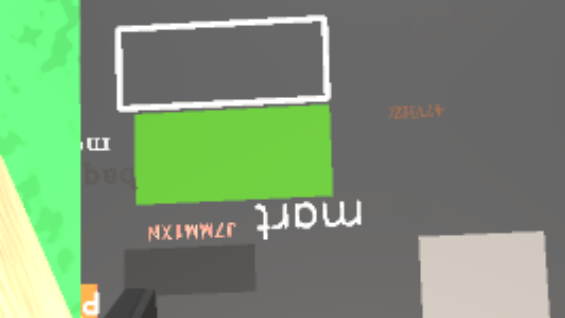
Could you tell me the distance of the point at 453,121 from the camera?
23.0cm

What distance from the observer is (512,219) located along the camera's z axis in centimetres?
22.7

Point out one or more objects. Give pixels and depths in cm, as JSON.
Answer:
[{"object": "book", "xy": [385, 104], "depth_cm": 23.4}]

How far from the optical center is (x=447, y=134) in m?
0.231

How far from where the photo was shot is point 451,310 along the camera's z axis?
22.9 centimetres

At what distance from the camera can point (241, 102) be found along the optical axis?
0.787ft

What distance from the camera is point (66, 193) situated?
0.890ft

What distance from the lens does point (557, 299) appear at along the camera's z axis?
225 mm

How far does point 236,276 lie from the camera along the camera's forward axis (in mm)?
239
